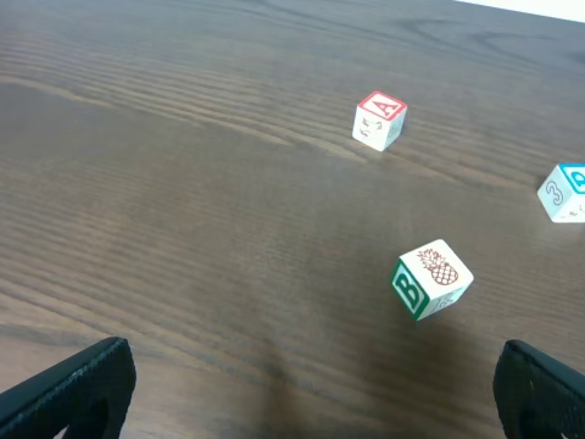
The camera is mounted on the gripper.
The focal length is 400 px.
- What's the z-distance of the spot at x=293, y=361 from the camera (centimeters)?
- 20.9 centimeters
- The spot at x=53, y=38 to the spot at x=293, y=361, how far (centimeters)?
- 40.3 centimeters
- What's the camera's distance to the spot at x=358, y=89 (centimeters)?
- 36.8 centimeters
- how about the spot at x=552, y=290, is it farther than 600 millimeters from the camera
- Nope
